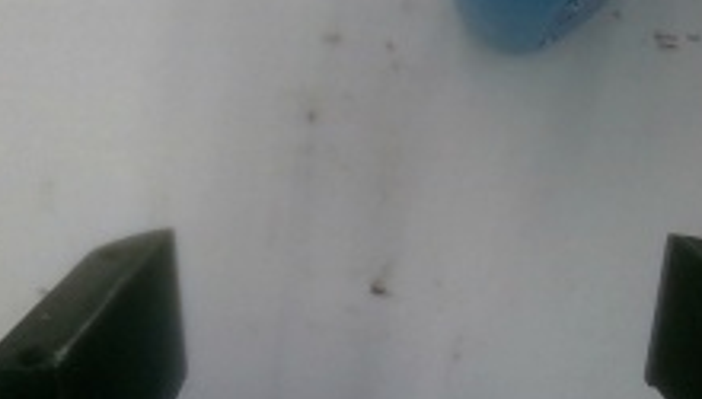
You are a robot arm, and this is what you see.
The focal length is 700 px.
Is pixel column 119, row 378 further back in the scene than pixel column 231, row 81? (yes/no) -> No.
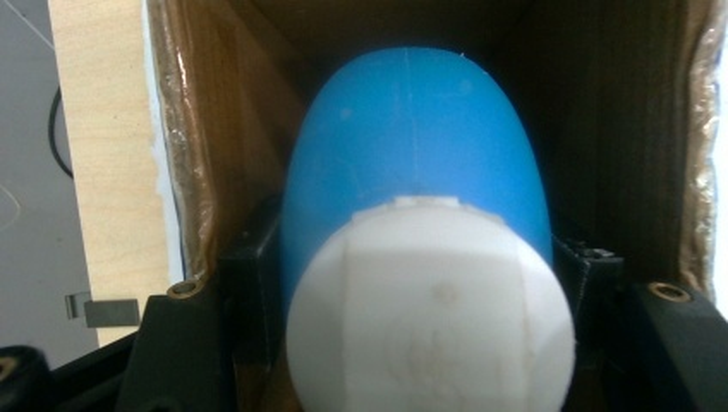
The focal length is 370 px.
Is pixel column 680, row 115 further back in the scene than pixel column 133, row 57? (yes/no) -> No.
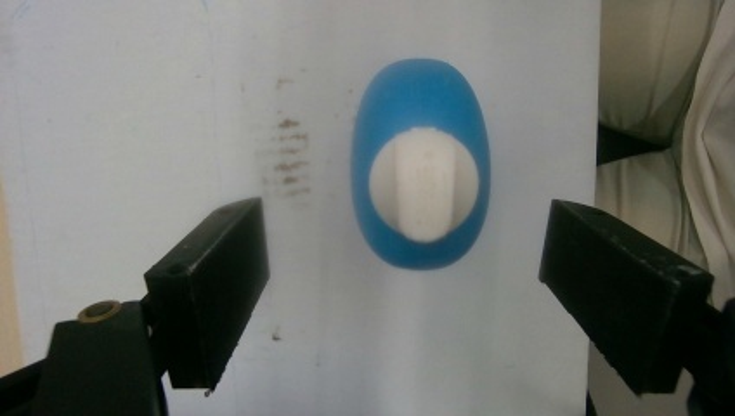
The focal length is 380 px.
Is pixel column 89, row 328 further back in the scene than the bottle at column 420, row 186? (yes/no) -> No.
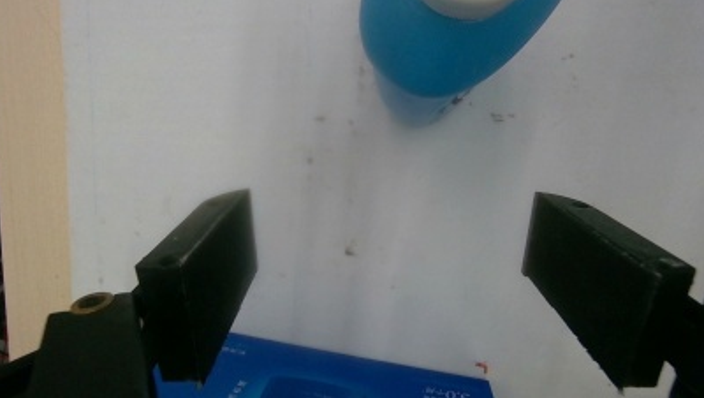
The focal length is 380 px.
Is pixel column 356, row 64 further back in the scene than the bottle at column 454, row 43? (yes/no) -> Yes.
